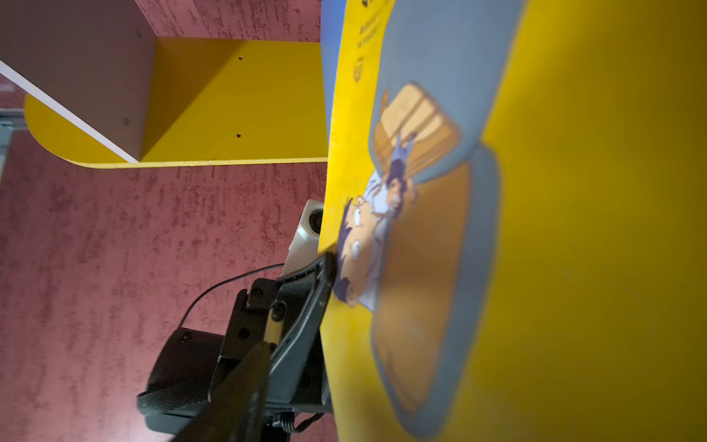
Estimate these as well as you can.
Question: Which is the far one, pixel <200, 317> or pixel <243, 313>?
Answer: pixel <200, 317>

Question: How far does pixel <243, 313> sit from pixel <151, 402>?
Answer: about 10.9 cm

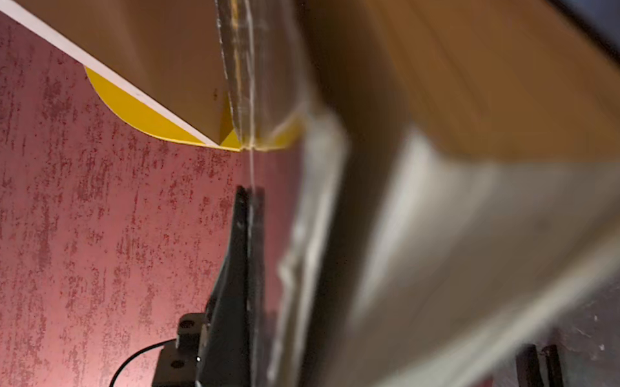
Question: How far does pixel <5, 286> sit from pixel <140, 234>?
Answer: about 26.0 cm

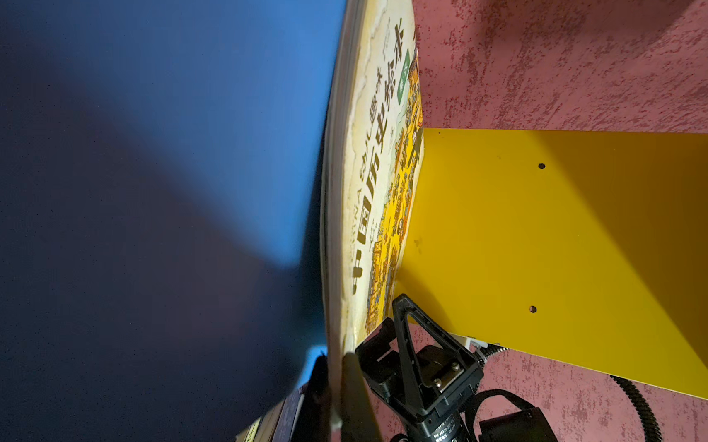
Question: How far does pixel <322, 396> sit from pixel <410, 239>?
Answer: about 24.0 cm

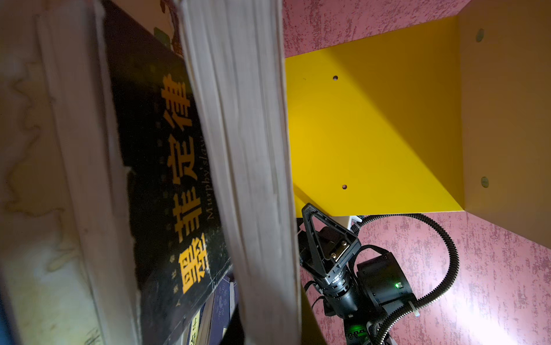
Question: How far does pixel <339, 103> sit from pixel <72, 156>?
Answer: about 24.7 cm

